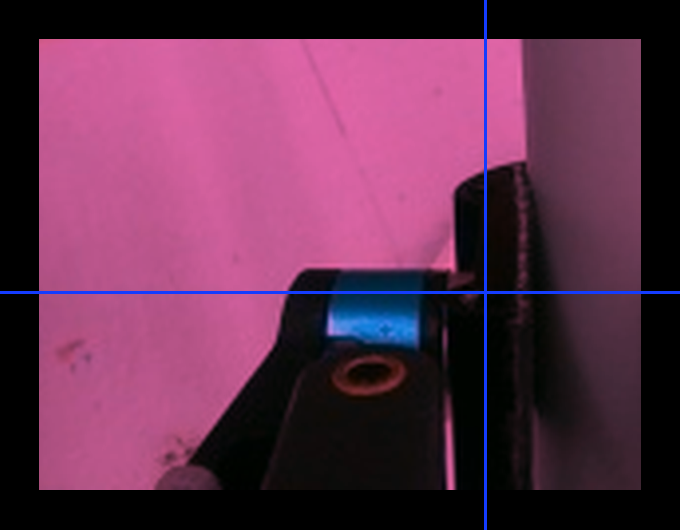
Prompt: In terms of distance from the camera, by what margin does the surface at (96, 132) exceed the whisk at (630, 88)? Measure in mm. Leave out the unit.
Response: 247

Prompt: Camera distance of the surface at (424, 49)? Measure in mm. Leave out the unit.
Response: 332

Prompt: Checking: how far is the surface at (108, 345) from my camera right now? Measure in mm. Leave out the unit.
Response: 287

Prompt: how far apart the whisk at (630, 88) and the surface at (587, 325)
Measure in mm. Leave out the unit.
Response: 26

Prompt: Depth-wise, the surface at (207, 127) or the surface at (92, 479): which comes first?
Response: surface at (92, 479)

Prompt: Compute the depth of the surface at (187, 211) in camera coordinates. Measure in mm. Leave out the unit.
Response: 308

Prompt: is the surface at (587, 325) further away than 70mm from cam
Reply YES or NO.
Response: YES

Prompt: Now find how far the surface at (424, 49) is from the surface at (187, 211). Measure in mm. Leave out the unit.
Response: 108

